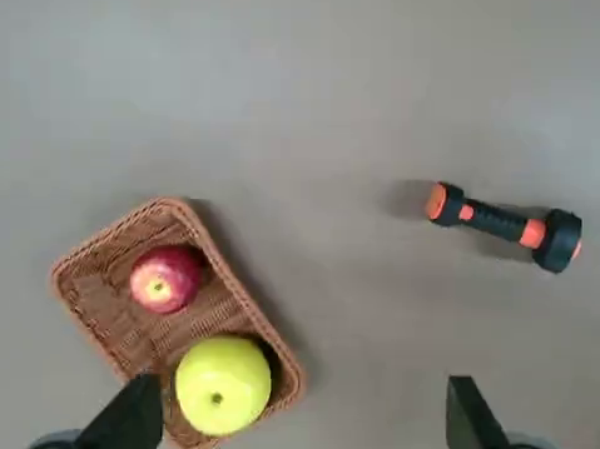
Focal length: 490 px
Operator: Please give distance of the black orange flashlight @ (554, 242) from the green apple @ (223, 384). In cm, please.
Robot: 40.2
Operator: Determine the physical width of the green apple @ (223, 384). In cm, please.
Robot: 10.9
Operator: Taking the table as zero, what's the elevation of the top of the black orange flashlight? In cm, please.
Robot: 8.0
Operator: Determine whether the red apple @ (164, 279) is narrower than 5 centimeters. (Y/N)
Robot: N.
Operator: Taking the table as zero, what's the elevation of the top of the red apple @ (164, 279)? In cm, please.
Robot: 7.6
